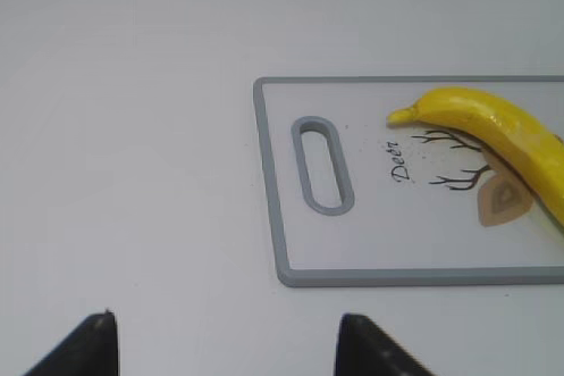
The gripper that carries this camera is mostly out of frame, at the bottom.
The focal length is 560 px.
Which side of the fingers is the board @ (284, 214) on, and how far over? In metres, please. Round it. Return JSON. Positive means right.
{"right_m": 0.05}
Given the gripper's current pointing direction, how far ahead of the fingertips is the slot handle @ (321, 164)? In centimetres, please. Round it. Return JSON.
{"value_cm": 35}
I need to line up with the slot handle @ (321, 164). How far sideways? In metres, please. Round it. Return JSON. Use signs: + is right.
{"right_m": 0.08}
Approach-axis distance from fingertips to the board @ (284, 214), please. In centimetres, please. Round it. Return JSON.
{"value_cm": 30}
